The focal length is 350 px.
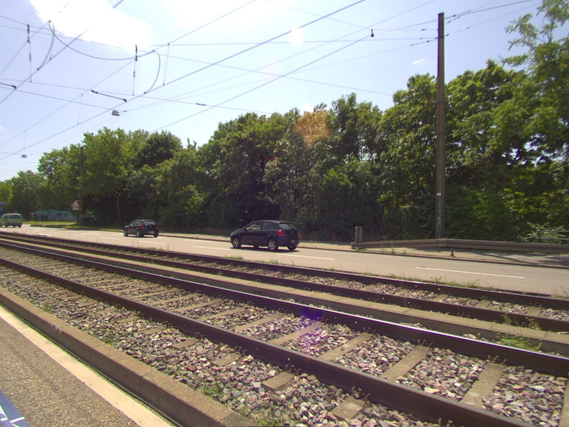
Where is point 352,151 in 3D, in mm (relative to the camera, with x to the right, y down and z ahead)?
(4616, -4090, 24439)

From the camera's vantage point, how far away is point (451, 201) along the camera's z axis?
19.5 m

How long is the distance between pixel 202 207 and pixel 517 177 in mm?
25985

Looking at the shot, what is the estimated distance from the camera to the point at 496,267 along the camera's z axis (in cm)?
1277

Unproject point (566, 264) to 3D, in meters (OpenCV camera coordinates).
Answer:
(10.01, 1.77, 13.08)

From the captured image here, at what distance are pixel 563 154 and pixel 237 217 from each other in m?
22.3

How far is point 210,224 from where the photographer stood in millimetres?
33410

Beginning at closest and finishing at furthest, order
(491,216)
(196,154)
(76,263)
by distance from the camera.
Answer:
(76,263), (491,216), (196,154)

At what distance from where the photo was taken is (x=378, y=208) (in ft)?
75.7

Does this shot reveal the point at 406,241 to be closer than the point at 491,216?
No

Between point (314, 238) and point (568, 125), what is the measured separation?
10.8 meters

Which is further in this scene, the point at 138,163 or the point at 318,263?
the point at 138,163

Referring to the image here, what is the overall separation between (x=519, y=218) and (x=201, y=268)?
15.5 metres

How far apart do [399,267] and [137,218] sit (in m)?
44.6

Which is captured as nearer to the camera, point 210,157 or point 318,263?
point 318,263

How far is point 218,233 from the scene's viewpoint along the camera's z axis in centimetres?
3193

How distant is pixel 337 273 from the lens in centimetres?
1033

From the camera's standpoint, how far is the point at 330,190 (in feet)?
75.1

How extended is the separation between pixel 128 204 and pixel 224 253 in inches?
1577

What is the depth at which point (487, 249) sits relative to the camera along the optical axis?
1413cm

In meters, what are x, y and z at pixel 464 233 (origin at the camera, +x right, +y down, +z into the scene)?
(8.68, 0.95, 17.57)

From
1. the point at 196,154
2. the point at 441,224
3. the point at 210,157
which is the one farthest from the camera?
the point at 196,154

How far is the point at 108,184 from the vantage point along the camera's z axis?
154ft
